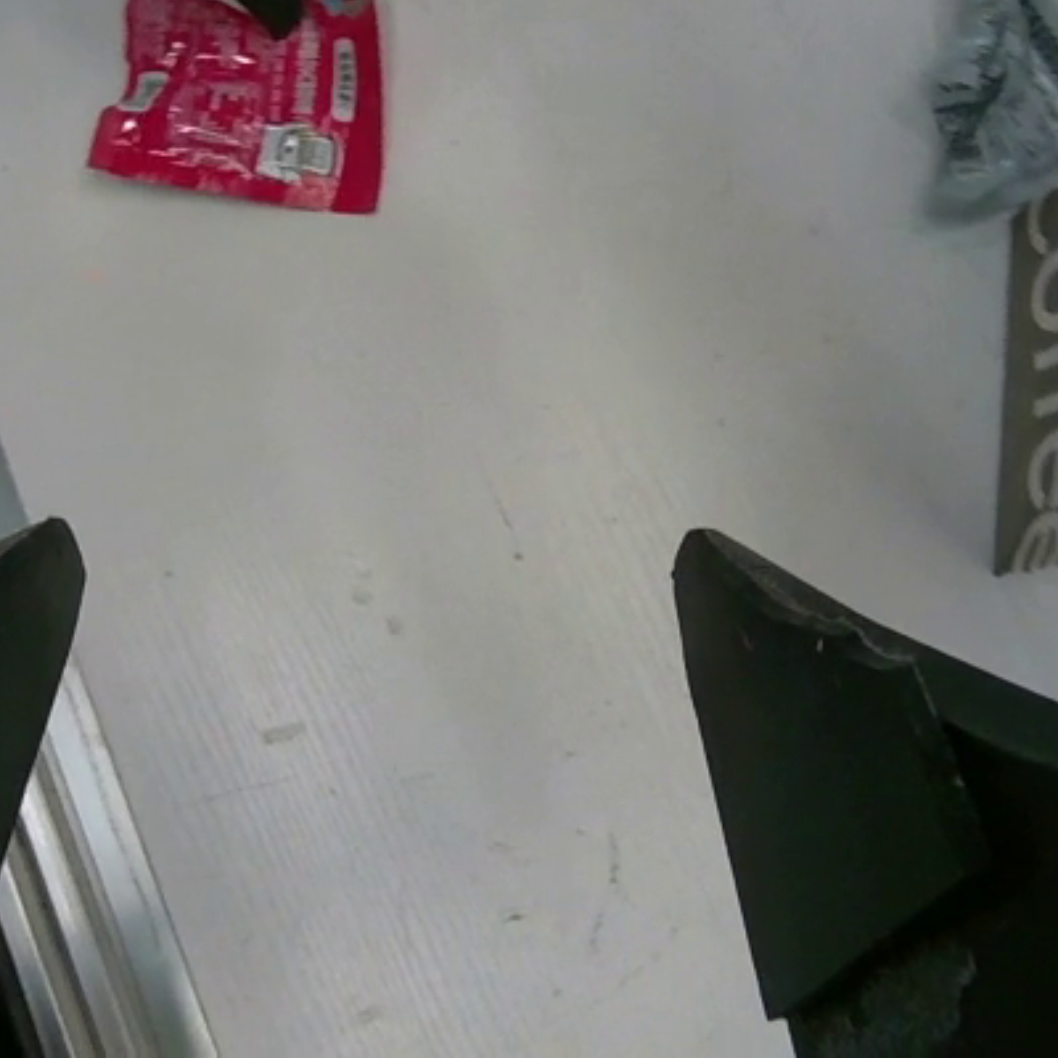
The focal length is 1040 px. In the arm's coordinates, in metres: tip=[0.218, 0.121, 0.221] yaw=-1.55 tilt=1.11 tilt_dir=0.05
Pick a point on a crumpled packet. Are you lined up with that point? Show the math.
Crumpled packet: at (1043, 40)
Spot straight below the gripper: (435, 622)
Error right in the picture ≈ 0.210 m
Error up in the picture ≈ 0.197 m
Picture right, in the arm's axes = (cos(yaw), sin(yaw)) = (cos(-1.55), sin(-1.55)) = (0.021, -1.000)
Picture up, in the arm's axes = (-sin(yaw), cos(yaw)) = (1.000, 0.021)
Move = error right × picture right + error up × picture up = 0.210 × (0.021, -1.000) + 0.197 × (1.000, 0.021) = (0.201, -0.206) m
Target = tip + move = (0.218, 0.121) + (0.201, -0.206) = (0.419, -0.085) m
Length of the move = √(0.201² + (-0.206)²) = 0.288 m
Lined up (within 0.02 m)? 0.288 ≥ 0.02, so no
